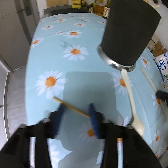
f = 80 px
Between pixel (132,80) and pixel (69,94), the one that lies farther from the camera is pixel (132,80).
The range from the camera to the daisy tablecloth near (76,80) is 14.8 cm.
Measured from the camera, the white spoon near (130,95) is 14.2 cm away.
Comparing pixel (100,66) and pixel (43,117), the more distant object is pixel (100,66).
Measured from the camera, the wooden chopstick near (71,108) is 12.4 cm away.
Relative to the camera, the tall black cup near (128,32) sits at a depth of 9.9 cm.
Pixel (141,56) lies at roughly 22.0 cm from the camera.
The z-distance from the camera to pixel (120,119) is 12.0 cm.
